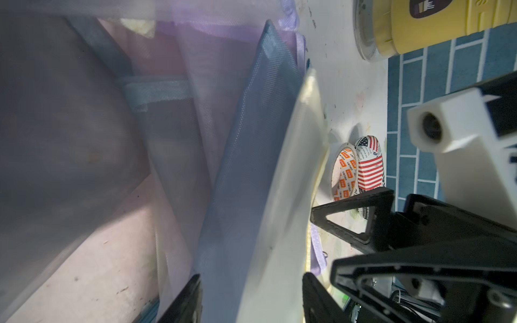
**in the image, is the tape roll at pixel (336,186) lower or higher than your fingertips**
higher

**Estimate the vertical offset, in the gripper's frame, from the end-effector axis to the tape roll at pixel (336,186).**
6.4 centimetres down

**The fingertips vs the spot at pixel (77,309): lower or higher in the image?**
higher

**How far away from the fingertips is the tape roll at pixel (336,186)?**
23.2 centimetres

